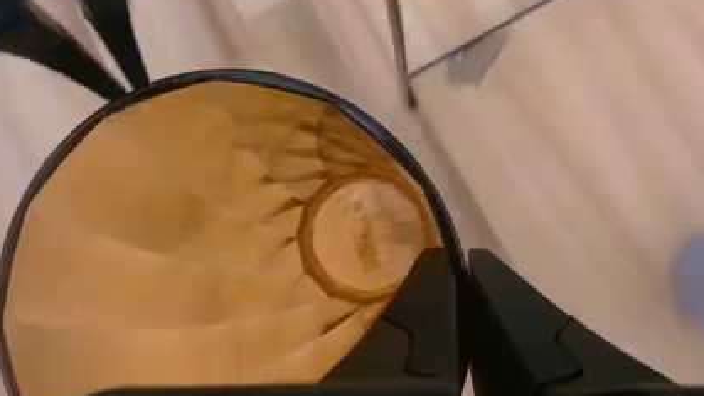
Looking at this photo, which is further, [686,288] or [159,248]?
[686,288]

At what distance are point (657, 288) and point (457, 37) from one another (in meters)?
0.195

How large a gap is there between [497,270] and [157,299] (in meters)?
0.085

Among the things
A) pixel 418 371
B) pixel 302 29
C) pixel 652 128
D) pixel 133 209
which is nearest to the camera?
pixel 418 371

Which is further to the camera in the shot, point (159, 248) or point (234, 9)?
point (234, 9)

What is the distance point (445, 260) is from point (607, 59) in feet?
0.832

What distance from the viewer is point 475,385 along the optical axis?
0.092 m

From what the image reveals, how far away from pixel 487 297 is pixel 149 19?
0.355 m

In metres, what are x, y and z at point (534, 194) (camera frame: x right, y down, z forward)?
(0.102, -0.002, 0.292)

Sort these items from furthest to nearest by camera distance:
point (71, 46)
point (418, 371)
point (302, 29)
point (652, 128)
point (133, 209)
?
point (302, 29), point (652, 128), point (71, 46), point (133, 209), point (418, 371)

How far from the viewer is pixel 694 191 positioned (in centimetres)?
28.1

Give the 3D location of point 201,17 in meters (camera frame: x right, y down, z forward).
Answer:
(-0.098, -0.119, 0.369)

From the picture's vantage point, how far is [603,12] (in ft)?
0.979

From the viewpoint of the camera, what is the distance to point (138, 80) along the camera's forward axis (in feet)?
0.886

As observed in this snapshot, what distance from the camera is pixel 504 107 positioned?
0.985 ft

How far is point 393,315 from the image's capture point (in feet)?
0.250

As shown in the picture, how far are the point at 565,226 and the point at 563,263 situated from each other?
0.066 feet

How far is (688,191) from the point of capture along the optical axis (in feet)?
0.924

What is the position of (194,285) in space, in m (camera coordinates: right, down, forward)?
(-0.038, 0.021, 0.140)

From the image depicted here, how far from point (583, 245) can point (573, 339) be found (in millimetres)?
241

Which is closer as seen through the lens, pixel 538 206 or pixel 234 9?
pixel 538 206

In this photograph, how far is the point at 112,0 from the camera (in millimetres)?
243

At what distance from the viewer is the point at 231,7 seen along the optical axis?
14.46 inches
